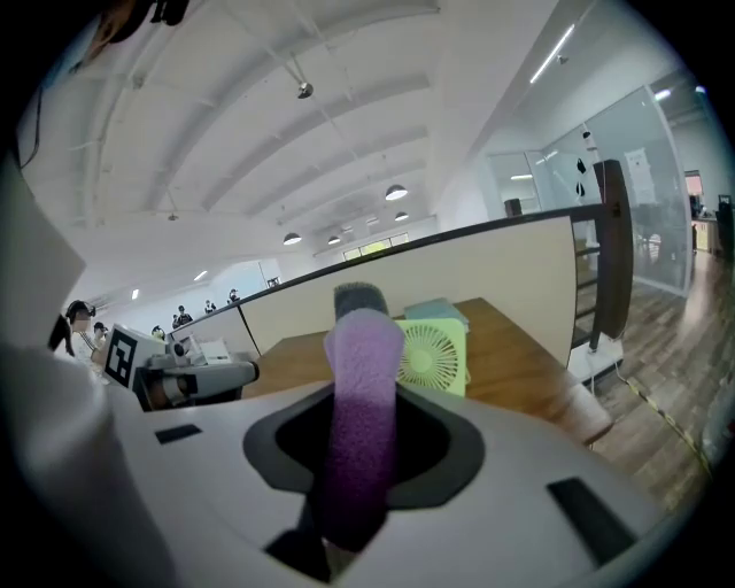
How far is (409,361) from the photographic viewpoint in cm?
26.6

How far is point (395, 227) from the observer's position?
239.19 inches

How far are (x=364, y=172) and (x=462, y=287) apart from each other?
15.860 ft

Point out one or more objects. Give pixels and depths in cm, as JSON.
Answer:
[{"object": "cloth", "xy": [358, 436], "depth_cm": 6.7}]

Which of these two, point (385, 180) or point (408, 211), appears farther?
point (408, 211)

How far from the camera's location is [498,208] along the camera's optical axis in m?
2.516

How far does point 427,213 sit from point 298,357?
655.1 cm

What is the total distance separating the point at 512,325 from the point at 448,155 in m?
3.775

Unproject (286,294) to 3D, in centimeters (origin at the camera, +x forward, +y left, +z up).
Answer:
(82.6, 42.2, 0.2)

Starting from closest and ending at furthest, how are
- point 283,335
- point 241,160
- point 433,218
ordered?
point 283,335 → point 241,160 → point 433,218

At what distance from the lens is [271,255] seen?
551.2cm

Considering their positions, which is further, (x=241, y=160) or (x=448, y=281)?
(x=241, y=160)

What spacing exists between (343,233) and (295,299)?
6.223m

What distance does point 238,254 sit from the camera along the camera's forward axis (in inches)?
174.89

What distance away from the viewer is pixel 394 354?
0.091m

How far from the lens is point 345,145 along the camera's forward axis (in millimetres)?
3090

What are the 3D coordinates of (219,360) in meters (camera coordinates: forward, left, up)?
(0.879, 0.975, -0.423)

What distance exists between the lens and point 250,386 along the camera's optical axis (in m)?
0.480
